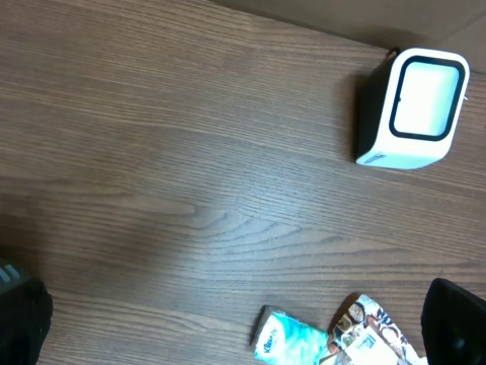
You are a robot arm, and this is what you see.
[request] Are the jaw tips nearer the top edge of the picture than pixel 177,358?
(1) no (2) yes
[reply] (2)
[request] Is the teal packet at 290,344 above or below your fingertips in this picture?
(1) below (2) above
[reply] (1)
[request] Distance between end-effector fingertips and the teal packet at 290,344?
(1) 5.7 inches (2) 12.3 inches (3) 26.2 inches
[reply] (2)
